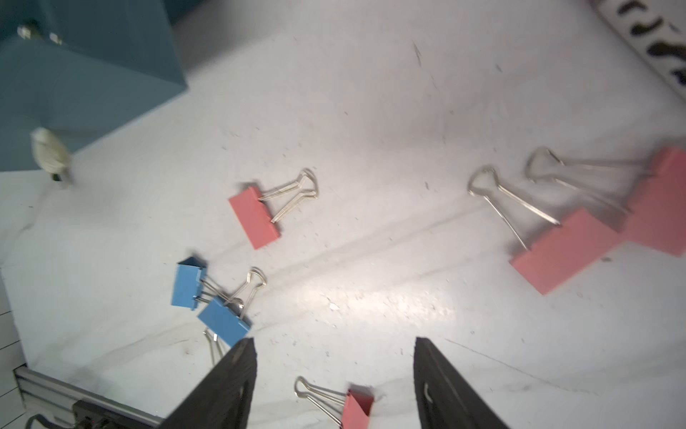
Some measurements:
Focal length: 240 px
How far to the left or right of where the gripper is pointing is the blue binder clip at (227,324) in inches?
Should be 4.5 inches left.
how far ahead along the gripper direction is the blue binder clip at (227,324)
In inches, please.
I'd say 4.4 inches.
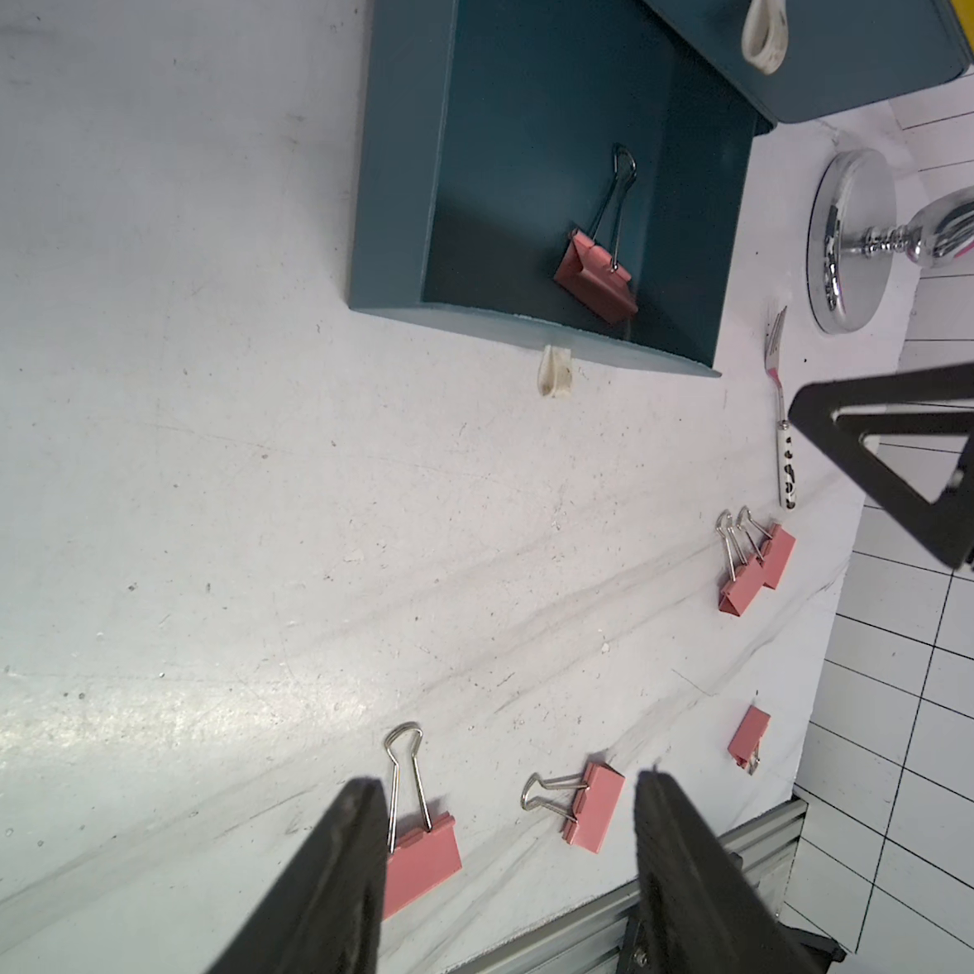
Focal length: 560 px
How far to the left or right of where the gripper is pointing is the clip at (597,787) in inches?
Should be 2.8 inches right.
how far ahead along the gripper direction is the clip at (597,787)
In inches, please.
I'd say 7.6 inches.
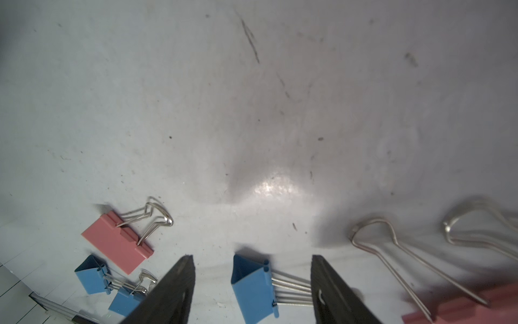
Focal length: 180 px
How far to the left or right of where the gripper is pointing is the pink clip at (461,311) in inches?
Should be 3.7 inches right.
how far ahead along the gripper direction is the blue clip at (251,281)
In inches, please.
I'd say 0.4 inches.
